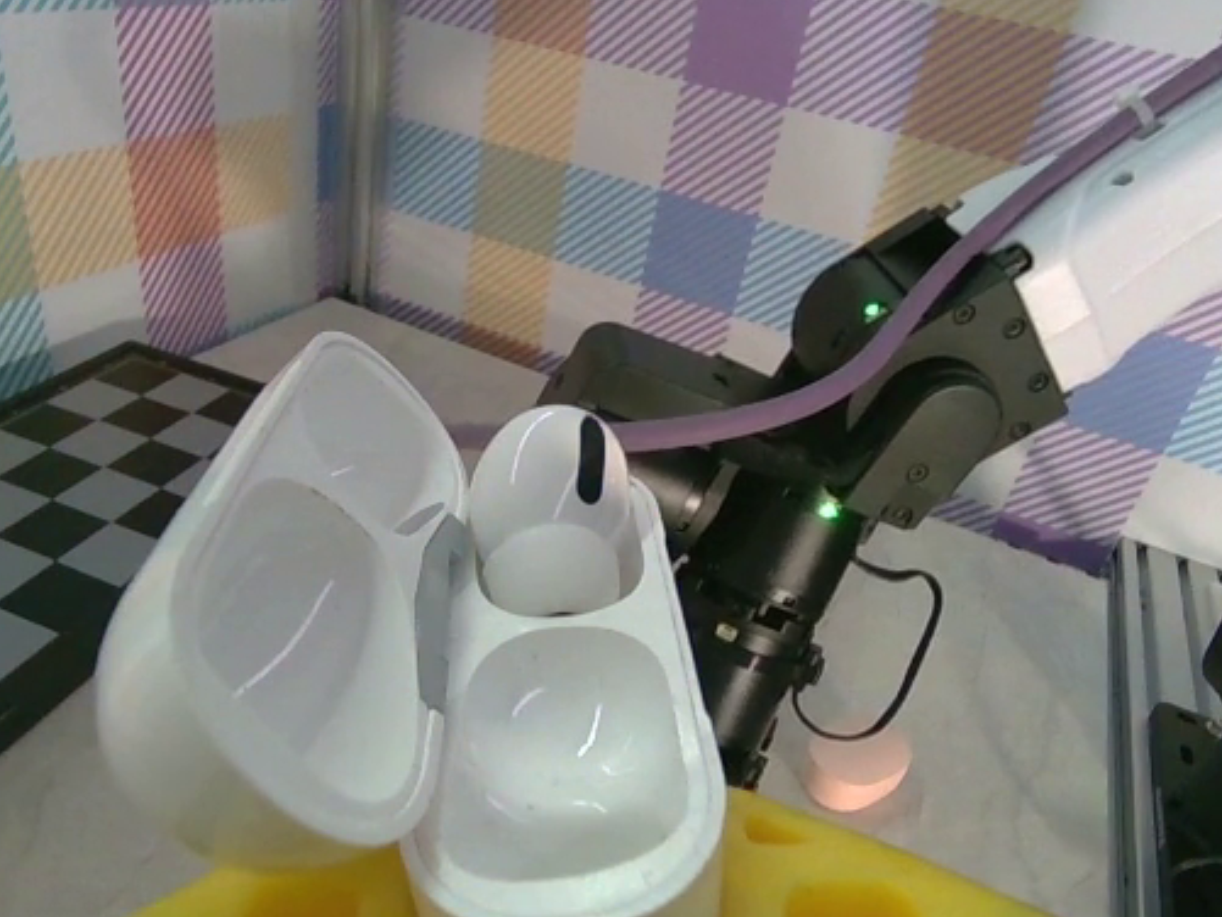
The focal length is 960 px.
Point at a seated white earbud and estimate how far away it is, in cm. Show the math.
Location: (554, 540)
Endpoints: (472, 521), (629, 501)
Apparent size = sqrt((629 - 472)**2 + (521 - 501)**2) = 158 px
True size ~ 1.4 cm
Distance from the camera = focal length * true size / apparent size = 960 * 1.4 / 158 = 8.5 cm
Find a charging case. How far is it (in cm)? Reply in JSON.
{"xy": [318, 691], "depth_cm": 5.7}
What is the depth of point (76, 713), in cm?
45.7
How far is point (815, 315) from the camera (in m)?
0.33
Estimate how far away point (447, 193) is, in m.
0.90
